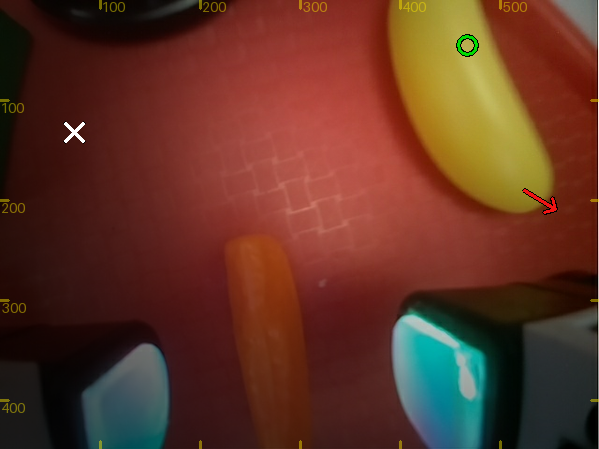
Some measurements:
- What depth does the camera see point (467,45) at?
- Point (467,45) lies at roughly 8.5 centimetres from the camera.
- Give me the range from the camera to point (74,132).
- The depth at point (74,132) is 9.9 centimetres.
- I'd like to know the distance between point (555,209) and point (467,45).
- Straight-line distance, point (555,209) to point (467,45): 7.6 centimetres.
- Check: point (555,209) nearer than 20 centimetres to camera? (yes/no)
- yes
